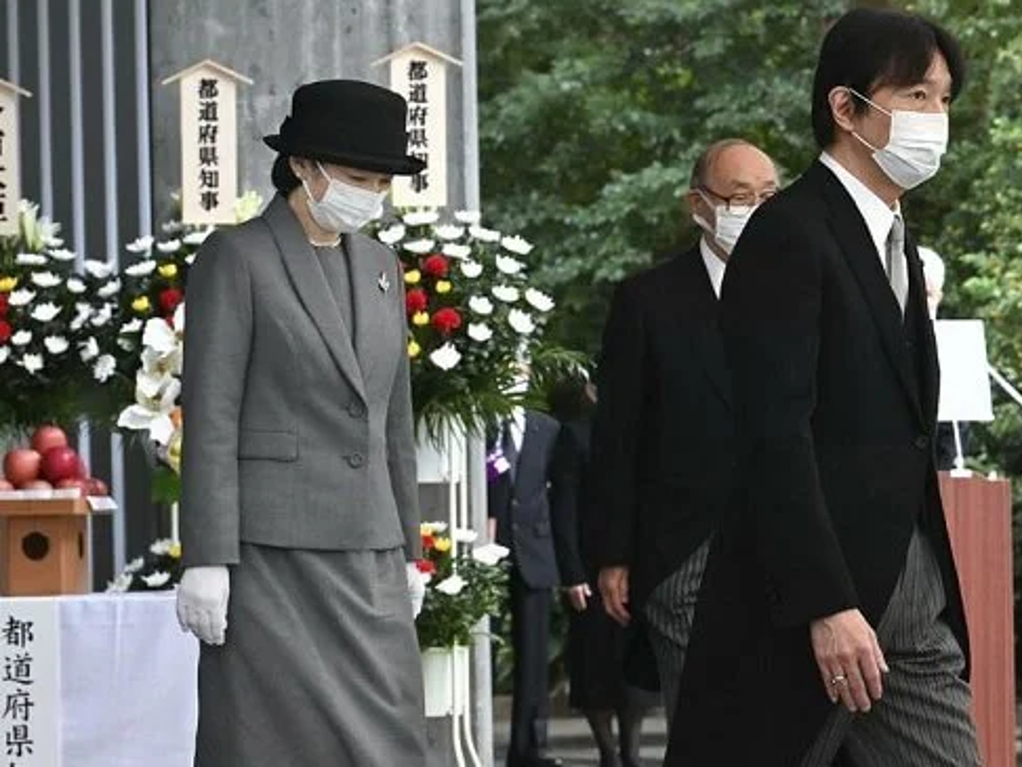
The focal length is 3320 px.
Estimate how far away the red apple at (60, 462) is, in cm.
981.2
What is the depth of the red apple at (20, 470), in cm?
977.0
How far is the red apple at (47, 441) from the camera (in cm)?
992.2
